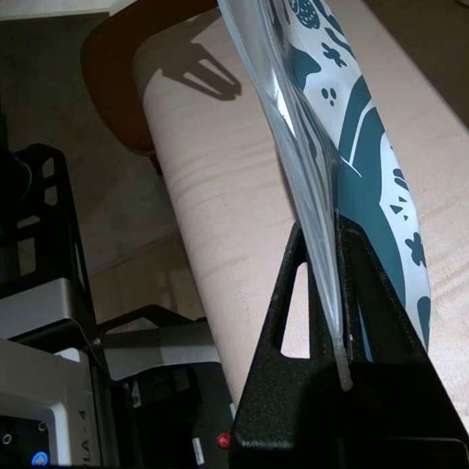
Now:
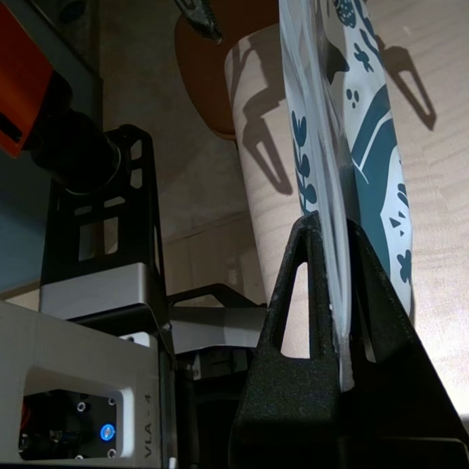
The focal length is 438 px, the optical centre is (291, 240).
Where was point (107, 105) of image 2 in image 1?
[14, 142]
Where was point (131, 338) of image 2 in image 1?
[58, 355]
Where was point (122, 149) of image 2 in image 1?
[32, 167]
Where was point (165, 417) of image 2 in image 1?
[103, 433]
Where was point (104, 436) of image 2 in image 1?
[36, 462]
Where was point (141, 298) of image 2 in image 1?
[66, 314]
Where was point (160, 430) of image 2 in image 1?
[99, 446]
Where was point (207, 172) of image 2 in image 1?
[128, 199]
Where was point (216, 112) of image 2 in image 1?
[133, 131]
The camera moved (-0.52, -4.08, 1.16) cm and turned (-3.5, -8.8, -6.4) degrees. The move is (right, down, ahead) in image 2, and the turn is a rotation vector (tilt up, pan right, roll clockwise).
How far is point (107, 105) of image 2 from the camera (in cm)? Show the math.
Same point in image 1: (14, 142)
Lens distortion: too large to triangulate
Depth by eye ≈ 177.6 cm
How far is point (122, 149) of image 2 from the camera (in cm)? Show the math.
Same point in image 1: (32, 167)
Lens distortion: small
Corrected for the turn = (32, 167) rotated by (3.5, 8.8, 6.4) degrees = (123, 122)
Shift in y = 122 - 149 = -27 px
Pixels from centre = 122 - 240 = -118 px
Depth = (focal length × move down - pixels from centre × move ahead) / shift = (438 × (-4.08) - (-118) × 1.16) / (-27) = (-1787.04 - (-136.88)) / (-27) = -1650.16 / (-27) = 61.1 cm
